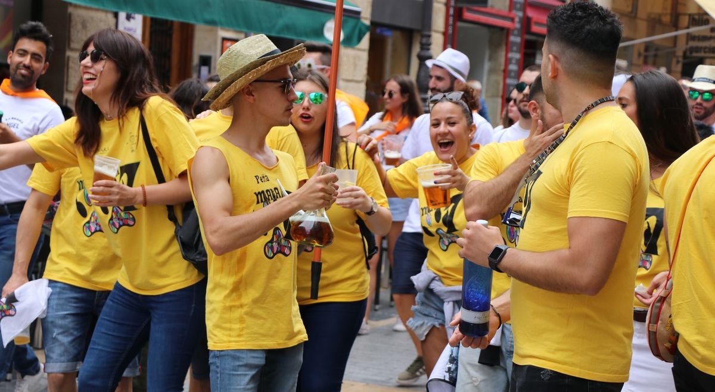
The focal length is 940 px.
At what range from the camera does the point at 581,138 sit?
282 centimetres

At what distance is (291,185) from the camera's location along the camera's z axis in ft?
13.2

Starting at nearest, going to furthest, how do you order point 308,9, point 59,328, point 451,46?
1. point 59,328
2. point 308,9
3. point 451,46

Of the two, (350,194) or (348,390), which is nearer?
(350,194)

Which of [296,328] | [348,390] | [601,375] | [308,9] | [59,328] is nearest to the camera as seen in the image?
[601,375]

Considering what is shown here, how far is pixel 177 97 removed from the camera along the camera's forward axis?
618 cm

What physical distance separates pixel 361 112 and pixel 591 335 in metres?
5.28

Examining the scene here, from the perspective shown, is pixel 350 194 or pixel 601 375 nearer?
pixel 601 375

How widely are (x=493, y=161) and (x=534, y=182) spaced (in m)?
1.59

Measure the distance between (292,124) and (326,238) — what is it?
1.39 m

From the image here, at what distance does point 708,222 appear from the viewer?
10.3 feet

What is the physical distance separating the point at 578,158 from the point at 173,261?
217cm

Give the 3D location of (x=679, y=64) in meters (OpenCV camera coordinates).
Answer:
(7.48, -3.06, 21.84)

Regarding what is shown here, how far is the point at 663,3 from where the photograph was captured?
19.8 meters

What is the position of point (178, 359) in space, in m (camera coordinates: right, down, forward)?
(-0.81, 0.74, 4.25)

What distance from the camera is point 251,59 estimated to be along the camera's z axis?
3.75 metres

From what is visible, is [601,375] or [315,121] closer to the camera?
[601,375]

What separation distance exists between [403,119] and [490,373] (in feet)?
17.7

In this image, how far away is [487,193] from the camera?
434cm

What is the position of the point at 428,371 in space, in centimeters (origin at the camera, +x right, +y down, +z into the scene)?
(44, 108, 580)

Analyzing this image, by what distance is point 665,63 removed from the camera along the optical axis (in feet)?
72.1

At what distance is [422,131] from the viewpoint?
25.9 feet

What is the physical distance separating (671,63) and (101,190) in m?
20.0
